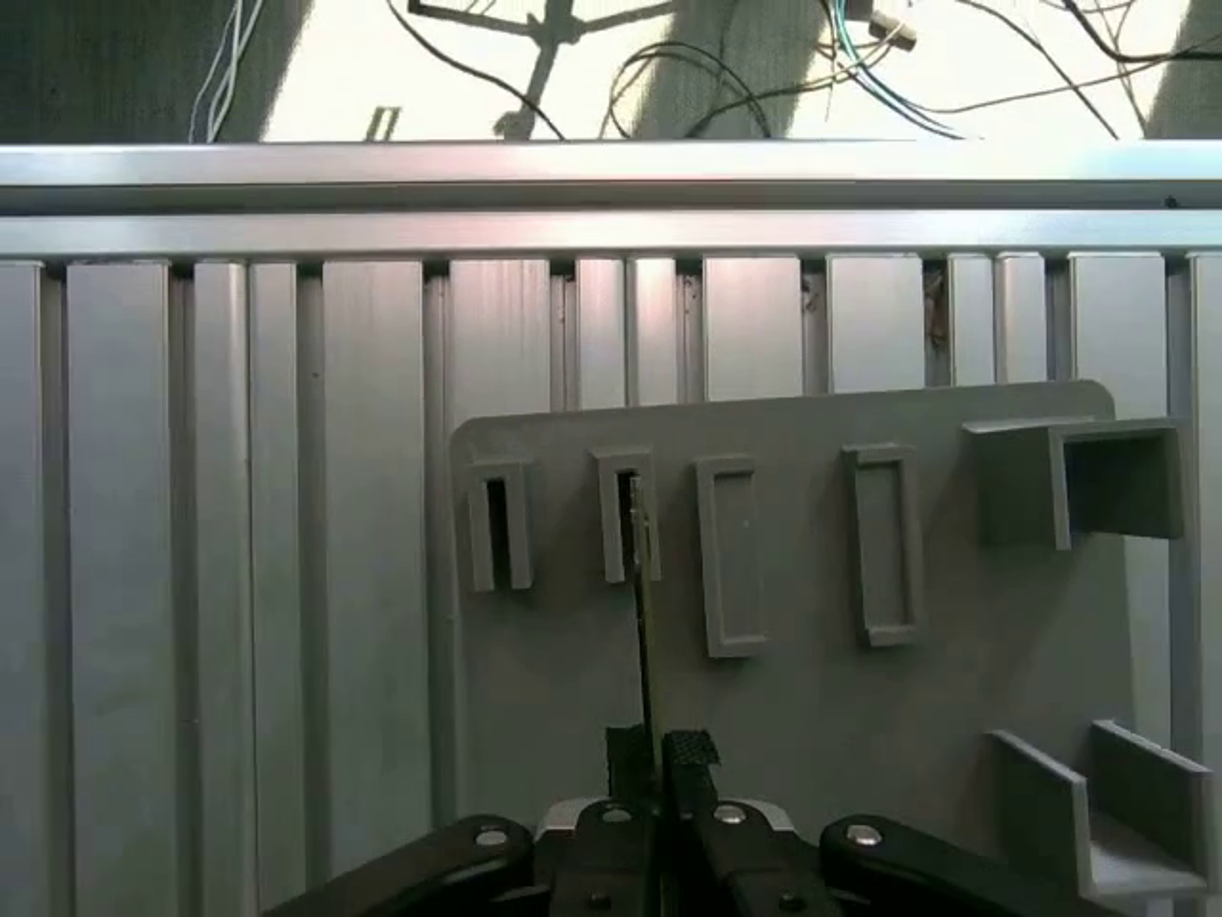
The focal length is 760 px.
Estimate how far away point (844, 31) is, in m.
1.07
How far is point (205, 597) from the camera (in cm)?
23.4
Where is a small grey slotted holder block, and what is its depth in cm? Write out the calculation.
Location: (888, 591)
Endpoints: (450, 675), (1129, 638)
Size in pixels = √((1129 − 450)² + (675 − 638)²) = 680 px
Actual size ≈ 21.1 cm
Depth = focal length × actual size ÷ size in pixels = 760 × 21.1 ÷ 680 = 23.6 cm
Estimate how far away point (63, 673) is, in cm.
23.3
